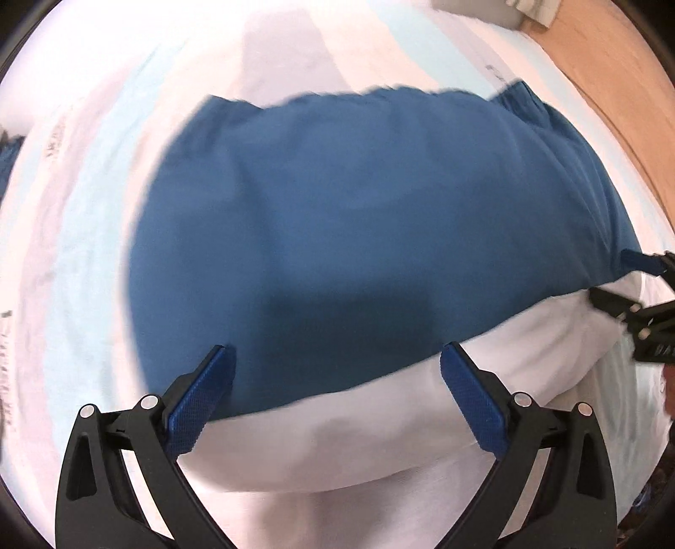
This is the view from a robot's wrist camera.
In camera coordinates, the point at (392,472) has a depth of 0.108 meters.
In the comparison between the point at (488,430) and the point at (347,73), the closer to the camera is the point at (488,430).
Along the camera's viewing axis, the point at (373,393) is 0.123 meters out.
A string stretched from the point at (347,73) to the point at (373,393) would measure 0.362 meters.
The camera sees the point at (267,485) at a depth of 0.102 meters.
